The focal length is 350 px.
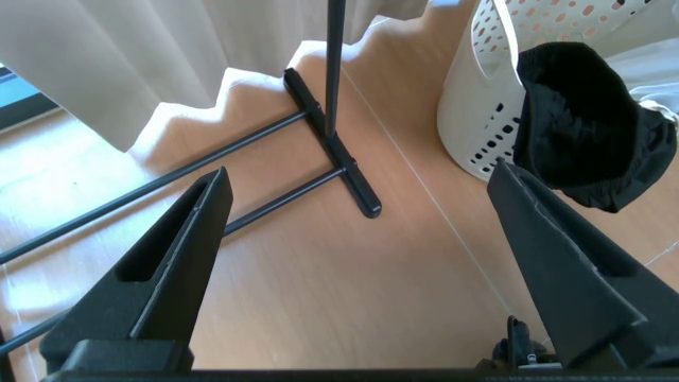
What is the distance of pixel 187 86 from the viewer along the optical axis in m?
0.70

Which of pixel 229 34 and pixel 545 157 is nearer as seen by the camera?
pixel 545 157

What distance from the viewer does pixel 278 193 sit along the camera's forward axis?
76.4 centimetres

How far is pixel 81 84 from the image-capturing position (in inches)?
22.48

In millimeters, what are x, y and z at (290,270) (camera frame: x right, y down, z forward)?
(-94, 160, 714)

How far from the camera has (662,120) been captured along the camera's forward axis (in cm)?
46.2

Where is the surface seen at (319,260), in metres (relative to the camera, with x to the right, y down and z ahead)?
(-0.033, 0.142, 0.723)

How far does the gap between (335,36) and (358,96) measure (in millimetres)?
377

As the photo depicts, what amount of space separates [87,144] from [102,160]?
5.8 cm

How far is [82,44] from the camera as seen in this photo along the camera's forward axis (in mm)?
543

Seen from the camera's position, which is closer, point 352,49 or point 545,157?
point 545,157

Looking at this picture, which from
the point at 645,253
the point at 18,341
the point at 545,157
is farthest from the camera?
the point at 645,253

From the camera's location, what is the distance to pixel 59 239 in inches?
28.07

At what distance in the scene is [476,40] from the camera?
1.820 feet

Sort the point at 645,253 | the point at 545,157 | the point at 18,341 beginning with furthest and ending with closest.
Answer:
the point at 645,253 → the point at 18,341 → the point at 545,157

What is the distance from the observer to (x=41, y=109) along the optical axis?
2.583 feet

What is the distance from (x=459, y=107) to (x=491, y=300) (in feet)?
1.31

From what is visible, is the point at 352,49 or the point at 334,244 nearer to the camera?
the point at 334,244

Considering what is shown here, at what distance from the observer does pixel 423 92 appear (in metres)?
0.86

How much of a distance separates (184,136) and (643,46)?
3.052ft

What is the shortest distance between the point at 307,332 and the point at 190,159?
0.46 m

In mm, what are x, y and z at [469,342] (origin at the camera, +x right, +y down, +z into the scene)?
(265, 296, 680)

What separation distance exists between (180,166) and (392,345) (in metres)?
0.59
